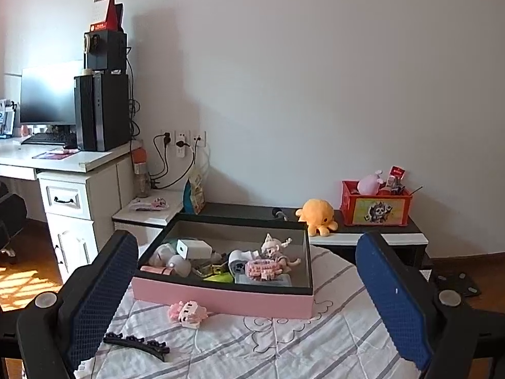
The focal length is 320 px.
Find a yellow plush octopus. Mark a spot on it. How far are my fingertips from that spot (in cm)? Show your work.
Where the fingertips would meet: at (247, 239), depth ~ 12.9 cm
Yellow plush octopus: at (317, 213), depth ~ 134.6 cm
Ahead = object depth - fingertip depth = 134.6 - 12.9 = 121.7 cm
Right of the fingertips ~ 31.9 cm
Down from the fingertips ~ 23.3 cm
Distance = sqrt(ahead**2 + right**2 + down**2) = sqrt(121.7**2 + 31.9**2 + 23.3**2) = 128.0 cm
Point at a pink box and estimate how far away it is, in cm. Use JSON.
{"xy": [226, 234], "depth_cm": 65.5}
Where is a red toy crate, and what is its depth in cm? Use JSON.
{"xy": [382, 208], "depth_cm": 137.9}
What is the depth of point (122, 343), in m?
0.339
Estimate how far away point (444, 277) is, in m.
1.480
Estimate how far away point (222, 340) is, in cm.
37.5
